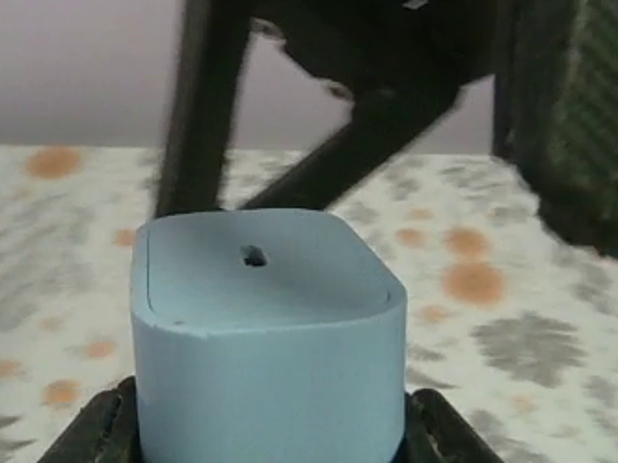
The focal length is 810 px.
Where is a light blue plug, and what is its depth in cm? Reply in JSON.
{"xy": [268, 302], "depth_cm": 7.7}
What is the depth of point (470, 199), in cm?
59.5
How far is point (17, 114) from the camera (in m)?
0.734
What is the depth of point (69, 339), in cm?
49.7
